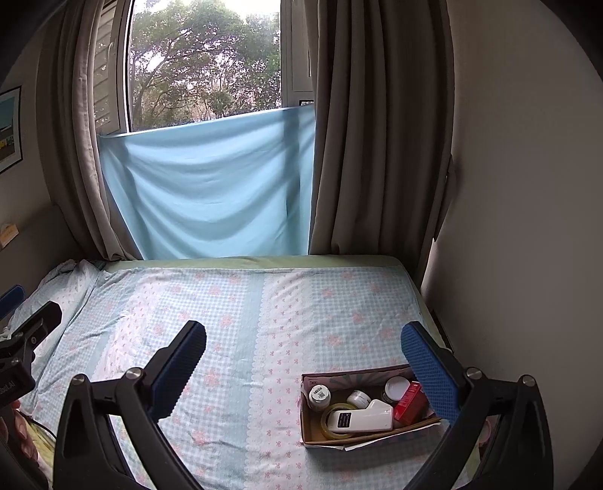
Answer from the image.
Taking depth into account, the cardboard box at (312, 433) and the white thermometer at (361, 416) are 12.7 centimeters apart.
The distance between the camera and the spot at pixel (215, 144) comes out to 93.2 centimeters.
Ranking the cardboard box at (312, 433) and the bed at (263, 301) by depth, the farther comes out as the bed.
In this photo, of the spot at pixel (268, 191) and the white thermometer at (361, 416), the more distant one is the spot at pixel (268, 191).
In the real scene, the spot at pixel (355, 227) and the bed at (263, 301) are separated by 50.7 centimeters, point to point.
